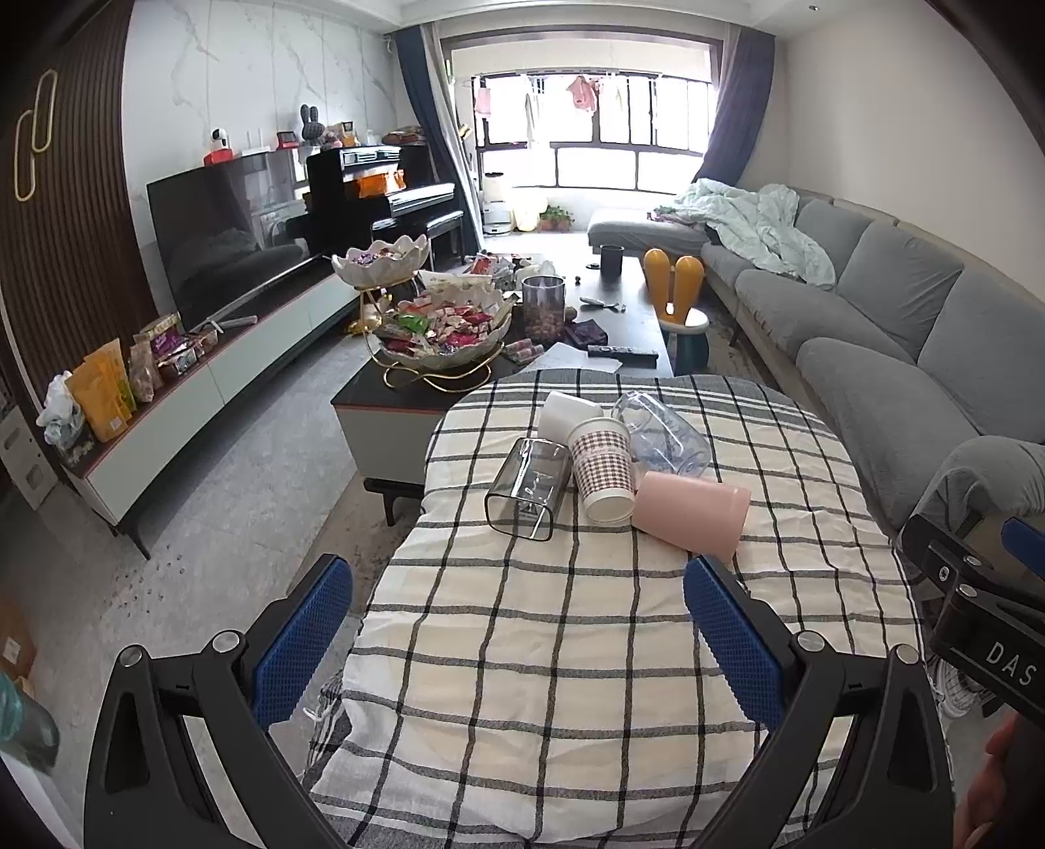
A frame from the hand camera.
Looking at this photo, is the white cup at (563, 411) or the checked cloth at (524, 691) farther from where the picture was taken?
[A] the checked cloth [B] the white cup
B
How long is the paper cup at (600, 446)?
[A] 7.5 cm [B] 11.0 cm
B
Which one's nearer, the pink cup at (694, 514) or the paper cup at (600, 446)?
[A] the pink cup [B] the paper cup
A
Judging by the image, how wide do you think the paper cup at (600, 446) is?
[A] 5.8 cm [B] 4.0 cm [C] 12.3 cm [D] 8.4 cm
A
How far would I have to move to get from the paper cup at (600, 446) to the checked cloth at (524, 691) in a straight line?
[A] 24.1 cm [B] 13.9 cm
A
